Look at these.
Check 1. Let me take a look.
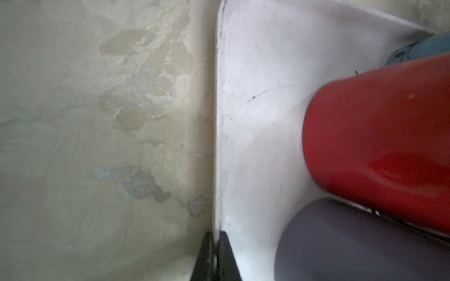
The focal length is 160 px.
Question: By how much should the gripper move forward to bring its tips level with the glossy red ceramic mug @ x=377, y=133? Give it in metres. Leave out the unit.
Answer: 0.008

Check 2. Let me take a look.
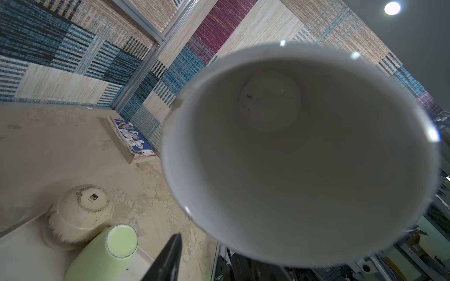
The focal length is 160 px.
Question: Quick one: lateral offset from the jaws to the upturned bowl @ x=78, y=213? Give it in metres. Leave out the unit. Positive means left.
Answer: 0.235

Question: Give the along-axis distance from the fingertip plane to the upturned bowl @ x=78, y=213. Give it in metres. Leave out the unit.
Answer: 0.128

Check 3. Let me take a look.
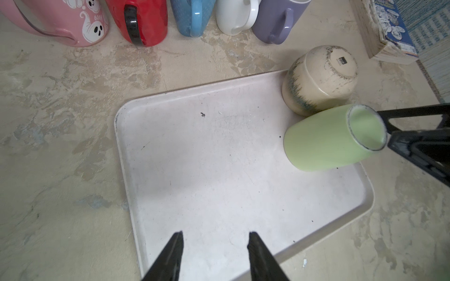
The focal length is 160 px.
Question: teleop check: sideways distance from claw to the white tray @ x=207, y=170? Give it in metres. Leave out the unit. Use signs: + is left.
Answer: 0.011

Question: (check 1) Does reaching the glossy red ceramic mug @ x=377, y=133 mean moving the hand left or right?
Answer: right

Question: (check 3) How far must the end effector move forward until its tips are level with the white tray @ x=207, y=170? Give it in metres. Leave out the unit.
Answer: 0.129

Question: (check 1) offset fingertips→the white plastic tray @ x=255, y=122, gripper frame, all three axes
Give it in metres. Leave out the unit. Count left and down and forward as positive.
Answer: (-0.028, -0.048, 0.036)

